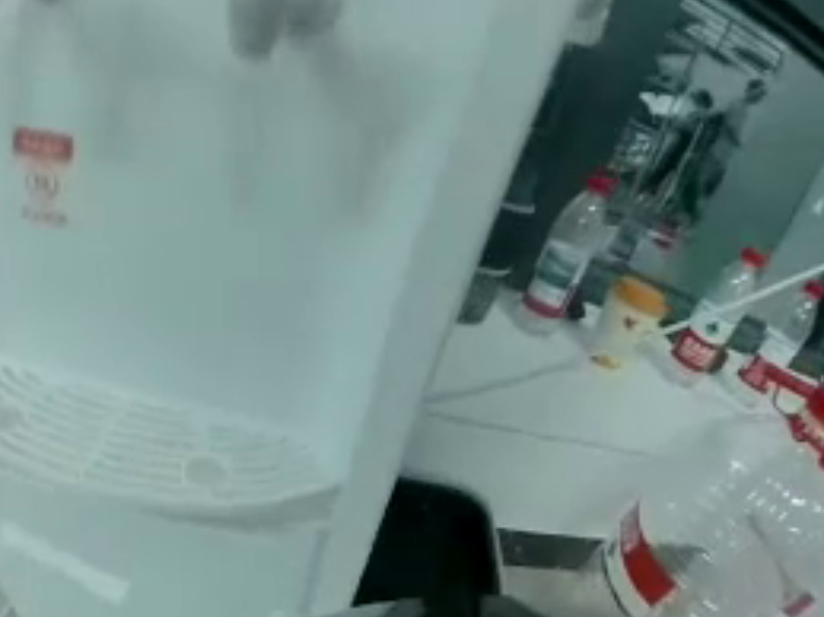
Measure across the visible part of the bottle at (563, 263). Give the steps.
True size ≈ 22.5 cm
Opposite edges: (527, 329), (611, 179)
Apparent size = √((611 - 527)² + (329 - 179)²) = 172 px
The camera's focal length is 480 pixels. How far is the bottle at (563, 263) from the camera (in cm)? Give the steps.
Distance from the camera = focal length · true size / apparent size = 480 · 22.5 / 172 = 62.8 cm
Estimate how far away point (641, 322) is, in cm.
59.9
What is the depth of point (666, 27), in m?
0.577
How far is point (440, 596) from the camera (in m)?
0.536
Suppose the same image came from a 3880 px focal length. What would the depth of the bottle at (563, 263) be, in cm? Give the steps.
Distance from the camera = focal length · true size / apparent size = 3880 · 22.5 / 172 = 507.6 cm
